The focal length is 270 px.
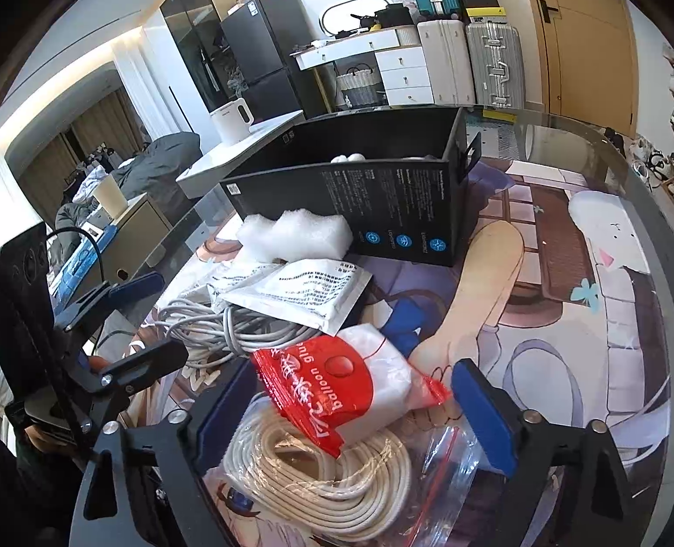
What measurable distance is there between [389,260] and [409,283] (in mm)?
25

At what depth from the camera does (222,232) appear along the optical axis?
296 mm

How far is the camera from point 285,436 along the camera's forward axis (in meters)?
0.099

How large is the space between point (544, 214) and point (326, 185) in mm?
173

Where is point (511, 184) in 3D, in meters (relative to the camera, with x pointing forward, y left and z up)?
(0.200, -0.160, 0.087)

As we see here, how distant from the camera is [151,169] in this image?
1.401 metres

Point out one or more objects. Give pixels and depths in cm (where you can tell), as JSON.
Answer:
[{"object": "red-and-white balloon packet", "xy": [341, 389], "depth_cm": 9.4}, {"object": "beige cord coil", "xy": [337, 468]}, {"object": "clear zip bag", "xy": [445, 459]}]

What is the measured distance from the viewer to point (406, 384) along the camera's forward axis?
9.7 cm

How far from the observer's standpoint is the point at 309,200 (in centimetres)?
17.0

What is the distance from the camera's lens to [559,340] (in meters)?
0.103

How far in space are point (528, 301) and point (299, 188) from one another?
0.519ft

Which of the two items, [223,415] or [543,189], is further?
[543,189]

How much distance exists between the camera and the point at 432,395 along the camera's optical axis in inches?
3.87

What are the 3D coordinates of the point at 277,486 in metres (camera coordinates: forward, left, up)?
(0.082, 0.026, -0.086)

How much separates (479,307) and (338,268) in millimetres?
88

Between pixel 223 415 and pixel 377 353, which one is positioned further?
pixel 377 353

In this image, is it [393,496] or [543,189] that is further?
[543,189]

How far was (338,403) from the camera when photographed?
0.289ft
